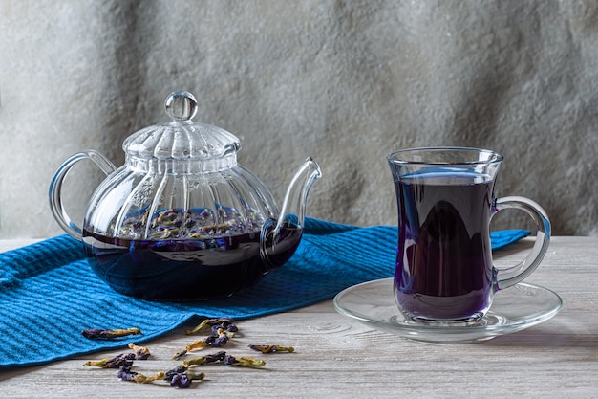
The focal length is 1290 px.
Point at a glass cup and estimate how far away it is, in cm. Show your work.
Location: (452, 233)
Endpoints: (448, 147), (458, 321)
Span in pixels = √((458 − 448)² + (321 − 147)²) = 174 px
Real span ≈ 10.7 cm
Depth = focal length × real span ÷ span in pixels = 1290 × 10.7 ÷ 174 = 79.3 cm
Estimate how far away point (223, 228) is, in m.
0.872
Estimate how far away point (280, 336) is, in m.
0.810
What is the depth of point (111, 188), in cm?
90.0
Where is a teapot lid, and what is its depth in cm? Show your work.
Location: (182, 141)
Endpoints: (125, 139), (240, 144)
Span in pixels = √((240 − 125)² + (144 − 139)²) = 115 px
Real span ≈ 7.9 cm
Depth = focal length × real span ÷ span in pixels = 1290 × 7.9 ÷ 115 = 88.6 cm
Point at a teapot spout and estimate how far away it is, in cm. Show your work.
Location: (288, 219)
Endpoints: (266, 272), (312, 159)
Span in pixels = √((312 − 266)² + (272 − 159)²) = 122 px
Real span ≈ 8.5 cm
Depth = focal length × real span ÷ span in pixels = 1290 × 8.5 ÷ 122 = 89.9 cm
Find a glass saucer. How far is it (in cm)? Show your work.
Location: (489, 326)
Endpoints: (336, 309), (556, 313)
Span in pixels = √((556 − 336)² + (313 − 309)²) = 220 px
Real span ≈ 13.8 cm
Depth = focal length × real span ÷ span in pixels = 1290 × 13.8 ÷ 220 = 80.9 cm
